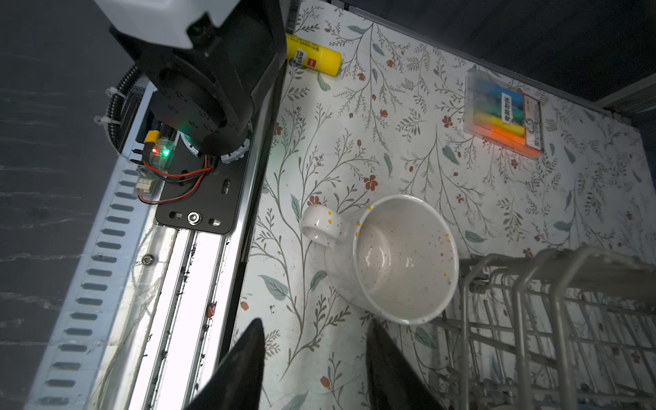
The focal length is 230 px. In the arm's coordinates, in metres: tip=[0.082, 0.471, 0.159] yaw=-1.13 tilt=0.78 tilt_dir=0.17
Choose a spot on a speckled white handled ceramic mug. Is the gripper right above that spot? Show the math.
Speckled white handled ceramic mug: at (390, 254)
Going straight down, the gripper lands at: (275, 295)
Gap right in the image ≈ 0.124 m
Gap up in the image ≈ 0.039 m
Image right, in the arm's axes = (cos(yaw), sin(yaw)) = (cos(-1.13), sin(-1.13)) = (0.427, -0.904)
Image up, in the arm's axes = (-sin(yaw), cos(yaw)) = (0.904, 0.427)
Move = gap right × image right + gap up × image up = 0.124 × (0.427, -0.904) + 0.039 × (0.904, 0.427) = (0.088, -0.095) m
Goal = tip + move = (0.082, 0.471) + (0.088, -0.095) = (0.170, 0.376) m
Length of the move = √(0.088² + (-0.095)²) = 0.129 m
Lined up (within 0.02 m)? 0.129 ≥ 0.02, so no
